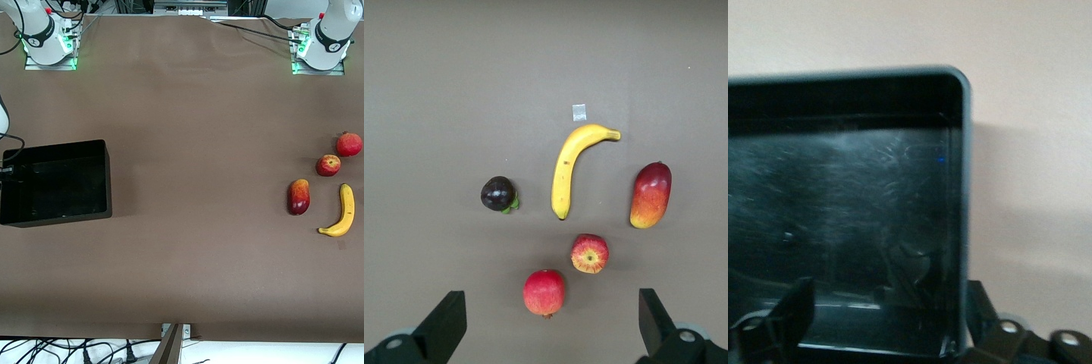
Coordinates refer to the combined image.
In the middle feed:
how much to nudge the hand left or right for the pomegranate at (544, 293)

4.0 centimeters left

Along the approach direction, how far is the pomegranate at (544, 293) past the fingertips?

Roughly 33.1 centimeters

